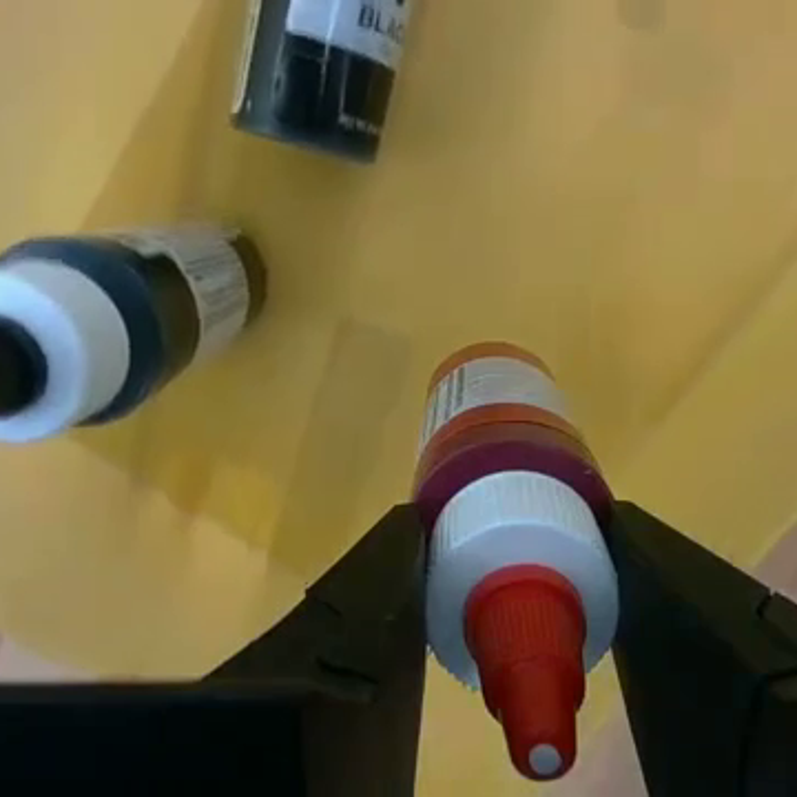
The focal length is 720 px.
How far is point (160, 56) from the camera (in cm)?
18.2
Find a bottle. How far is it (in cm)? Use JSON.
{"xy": [58, 333], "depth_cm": 11.1}
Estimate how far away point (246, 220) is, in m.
0.196
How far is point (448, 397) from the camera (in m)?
0.147
